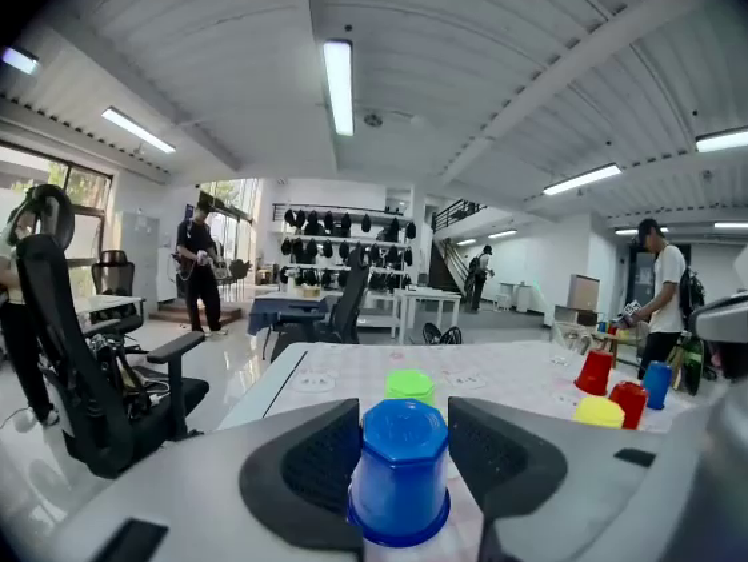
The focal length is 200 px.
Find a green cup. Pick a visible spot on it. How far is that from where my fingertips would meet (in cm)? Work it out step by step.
Where the fingertips would meet: pixel (415, 396), depth ≈ 11.0 cm
Green cup: pixel (415, 386), depth ≈ 18.3 cm
Ahead = object depth − fingertip depth = 18.3 − 11.0 = 7.3 cm
Right of the fingertips ≈ 0.5 cm
Down from the fingertips ≈ 2.5 cm
Straight-line distance = √(ahead² + right² + down²) = √(7.3² + 0.5² + 2.5²) = 7.7 cm
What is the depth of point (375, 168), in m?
3.204
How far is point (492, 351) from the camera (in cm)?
51.0
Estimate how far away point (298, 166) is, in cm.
290.5
